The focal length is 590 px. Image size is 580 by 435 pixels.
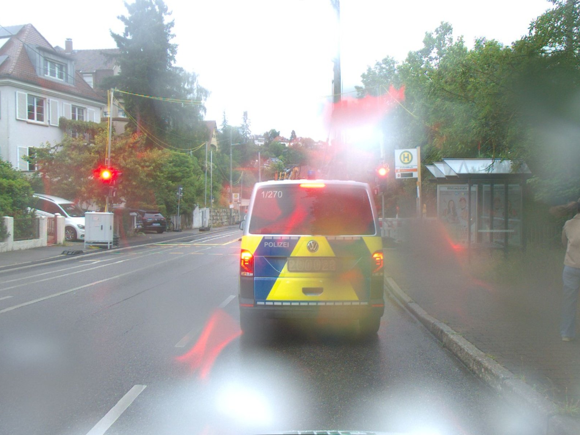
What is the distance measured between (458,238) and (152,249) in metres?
12.0

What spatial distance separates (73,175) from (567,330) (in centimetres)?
2683

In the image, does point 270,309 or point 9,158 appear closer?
point 270,309

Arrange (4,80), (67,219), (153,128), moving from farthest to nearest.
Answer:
(153,128)
(4,80)
(67,219)

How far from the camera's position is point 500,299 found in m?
9.85

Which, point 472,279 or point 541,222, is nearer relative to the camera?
point 472,279

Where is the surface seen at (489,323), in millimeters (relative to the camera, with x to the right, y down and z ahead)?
(2627, 1324, 7651)

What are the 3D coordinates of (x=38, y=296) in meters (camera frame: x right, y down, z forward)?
(-4.52, 1.35, 10.58)

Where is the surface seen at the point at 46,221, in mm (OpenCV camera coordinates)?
(-9131, 132, 22096)

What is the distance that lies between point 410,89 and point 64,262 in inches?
817

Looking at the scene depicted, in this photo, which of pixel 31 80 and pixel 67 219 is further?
pixel 31 80

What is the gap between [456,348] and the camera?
6.70 meters

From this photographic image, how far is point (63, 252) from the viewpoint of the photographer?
67.9ft

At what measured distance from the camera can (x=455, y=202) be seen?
18998 millimetres

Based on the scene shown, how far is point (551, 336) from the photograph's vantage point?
6.74 meters

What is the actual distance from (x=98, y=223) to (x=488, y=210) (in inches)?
564

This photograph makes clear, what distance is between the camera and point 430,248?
21647 mm

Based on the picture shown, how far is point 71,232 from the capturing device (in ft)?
86.8

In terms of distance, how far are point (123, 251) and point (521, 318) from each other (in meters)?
17.3

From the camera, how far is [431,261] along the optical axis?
54.3ft

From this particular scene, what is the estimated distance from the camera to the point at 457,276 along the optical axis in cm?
1335

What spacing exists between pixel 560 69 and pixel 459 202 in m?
6.55

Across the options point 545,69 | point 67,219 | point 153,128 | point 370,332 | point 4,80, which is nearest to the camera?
point 370,332
